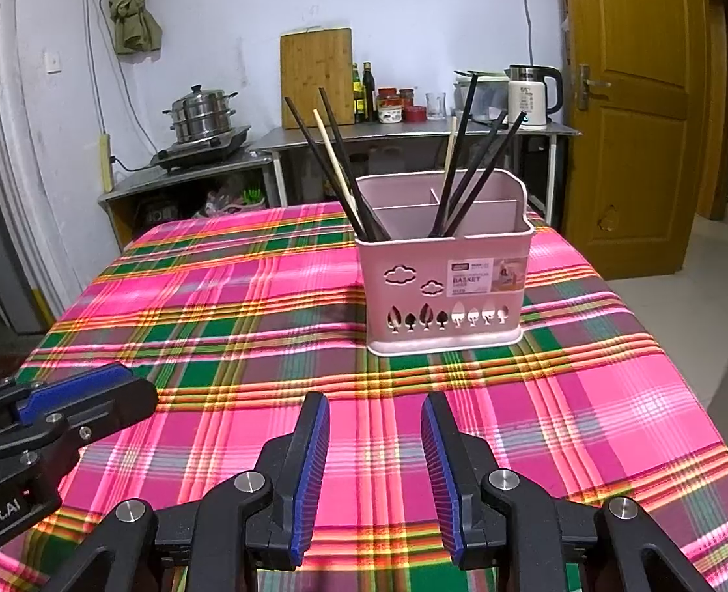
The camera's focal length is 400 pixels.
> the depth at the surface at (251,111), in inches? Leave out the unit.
64.8
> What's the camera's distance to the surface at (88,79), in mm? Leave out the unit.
1133
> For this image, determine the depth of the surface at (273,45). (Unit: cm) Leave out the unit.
149.1
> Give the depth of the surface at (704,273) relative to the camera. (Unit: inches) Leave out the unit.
65.2
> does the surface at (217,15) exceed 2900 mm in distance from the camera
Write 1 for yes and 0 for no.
0
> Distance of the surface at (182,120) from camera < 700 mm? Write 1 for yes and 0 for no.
0
